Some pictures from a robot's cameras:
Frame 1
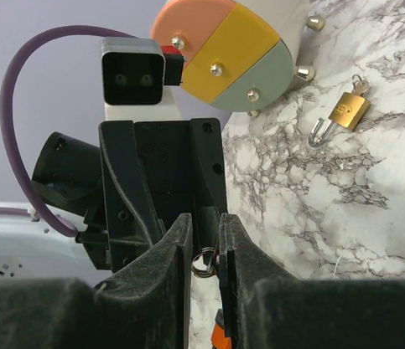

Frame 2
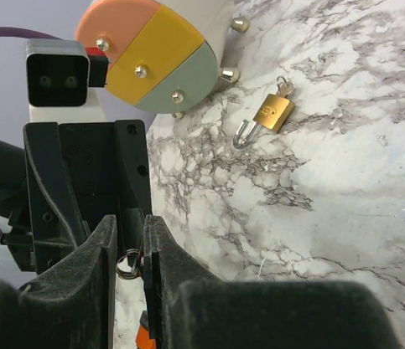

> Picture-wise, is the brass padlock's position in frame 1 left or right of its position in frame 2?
right
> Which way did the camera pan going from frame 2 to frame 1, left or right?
left
